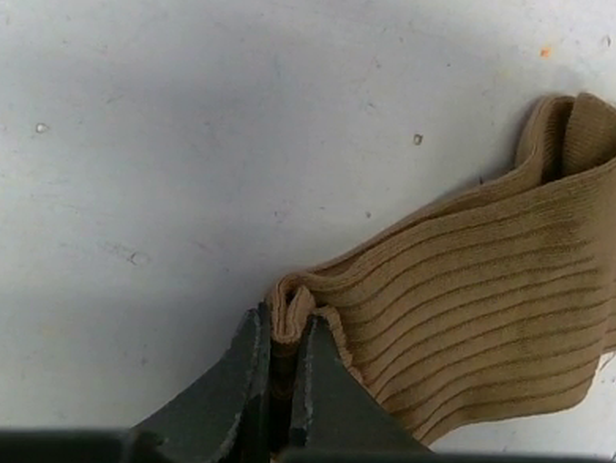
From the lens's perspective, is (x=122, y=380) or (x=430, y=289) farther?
(x=430, y=289)

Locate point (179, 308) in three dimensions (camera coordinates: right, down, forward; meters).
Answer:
(-0.031, 0.019, 0.148)

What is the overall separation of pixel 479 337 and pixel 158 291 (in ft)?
0.31

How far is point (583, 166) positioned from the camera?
171 millimetres

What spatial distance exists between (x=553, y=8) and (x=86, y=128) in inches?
4.74

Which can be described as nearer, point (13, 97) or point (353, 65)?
point (13, 97)

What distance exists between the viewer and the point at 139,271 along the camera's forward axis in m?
0.14

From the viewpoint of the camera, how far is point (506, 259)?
0.564 ft

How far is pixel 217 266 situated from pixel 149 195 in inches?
0.94

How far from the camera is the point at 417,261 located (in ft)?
0.55

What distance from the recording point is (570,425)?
0.22m

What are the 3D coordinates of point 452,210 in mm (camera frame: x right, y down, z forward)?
(39, -5, 167)

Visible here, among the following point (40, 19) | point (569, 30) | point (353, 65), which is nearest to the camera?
point (40, 19)

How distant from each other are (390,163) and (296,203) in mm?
27

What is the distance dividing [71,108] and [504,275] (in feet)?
0.39

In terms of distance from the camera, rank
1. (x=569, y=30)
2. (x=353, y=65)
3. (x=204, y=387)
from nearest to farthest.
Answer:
(x=204, y=387) → (x=353, y=65) → (x=569, y=30)

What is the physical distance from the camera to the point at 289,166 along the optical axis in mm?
147

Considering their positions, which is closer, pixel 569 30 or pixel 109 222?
pixel 109 222

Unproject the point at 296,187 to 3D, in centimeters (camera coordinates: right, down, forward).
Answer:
(-0.3, -1.1, 15.0)

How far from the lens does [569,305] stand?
0.18 m

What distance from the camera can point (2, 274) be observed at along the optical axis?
0.13m

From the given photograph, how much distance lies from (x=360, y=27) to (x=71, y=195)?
0.243ft

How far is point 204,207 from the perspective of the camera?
14.3 cm
